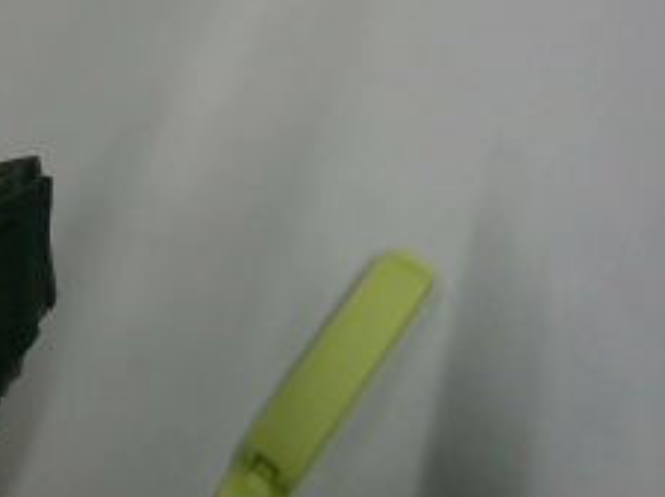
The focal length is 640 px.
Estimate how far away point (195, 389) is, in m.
0.140
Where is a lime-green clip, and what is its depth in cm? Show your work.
Position in the image: (295, 424)
Edges: (295, 369), (348, 405)
Span in the image = √((348 - 295)² + (405 - 369)²) = 64 px
Actual span ≈ 1.3 cm
Depth = focal length × actual span / span in the image = 640 × 1.3 / 64 = 13.0 cm
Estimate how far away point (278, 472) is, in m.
0.122
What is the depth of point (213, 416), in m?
0.137
